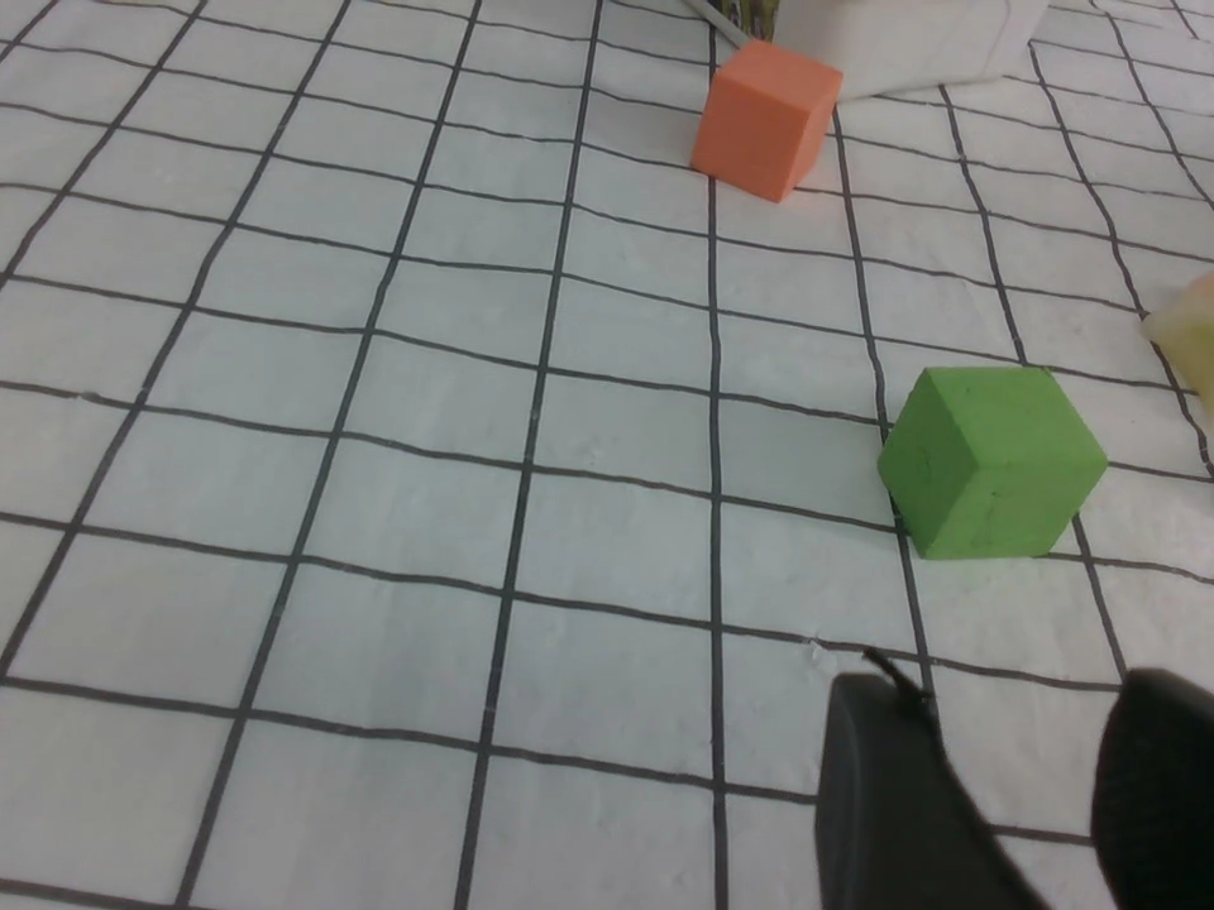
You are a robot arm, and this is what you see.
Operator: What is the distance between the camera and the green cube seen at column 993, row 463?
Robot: It's roughly 26.8 centimetres from the lens.
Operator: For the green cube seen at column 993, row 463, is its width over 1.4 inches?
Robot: Yep.
